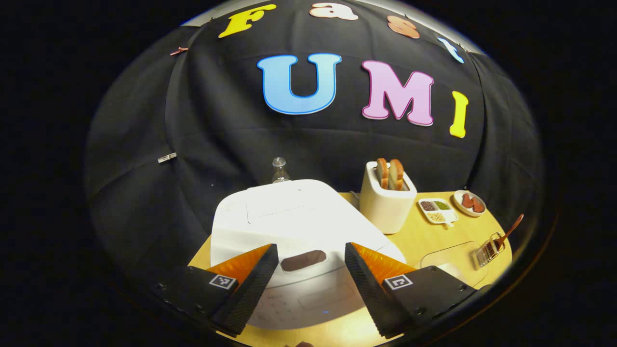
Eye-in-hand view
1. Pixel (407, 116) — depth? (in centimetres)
about 48.4 cm
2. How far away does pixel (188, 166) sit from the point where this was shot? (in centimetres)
about 58.1 cm
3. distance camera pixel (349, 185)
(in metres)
about 0.639 m
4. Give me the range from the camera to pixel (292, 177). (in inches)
about 24.9 in
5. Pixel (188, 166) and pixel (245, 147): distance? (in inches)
about 13.3 in
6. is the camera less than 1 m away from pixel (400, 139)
yes
